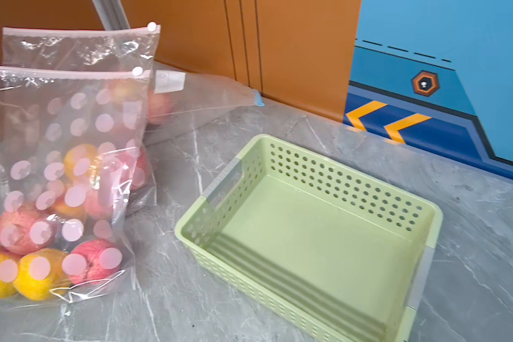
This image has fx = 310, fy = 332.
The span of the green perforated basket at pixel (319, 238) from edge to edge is 298 mm.
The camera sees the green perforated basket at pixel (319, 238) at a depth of 471 mm.
